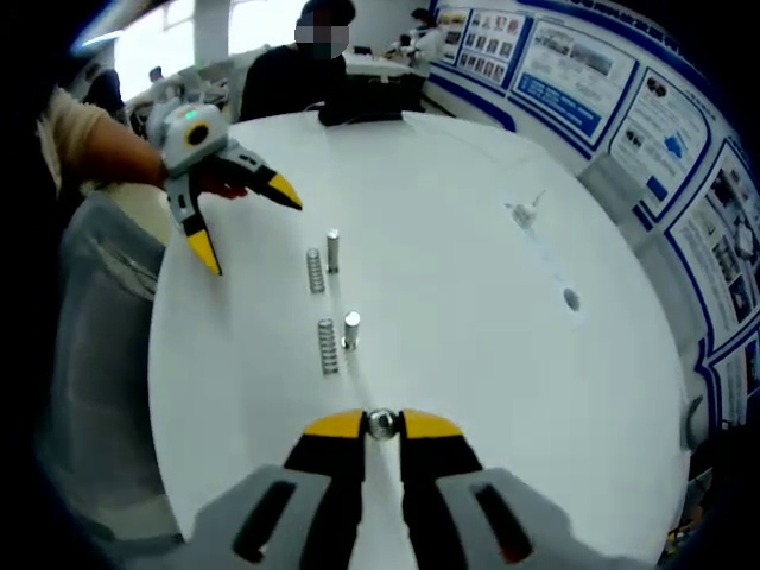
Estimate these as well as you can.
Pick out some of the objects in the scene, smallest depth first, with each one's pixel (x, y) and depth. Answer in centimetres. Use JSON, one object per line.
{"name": "metal spring", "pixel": [329, 352], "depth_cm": 23.0}
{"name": "metal spring", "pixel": [316, 283], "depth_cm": 26.5}

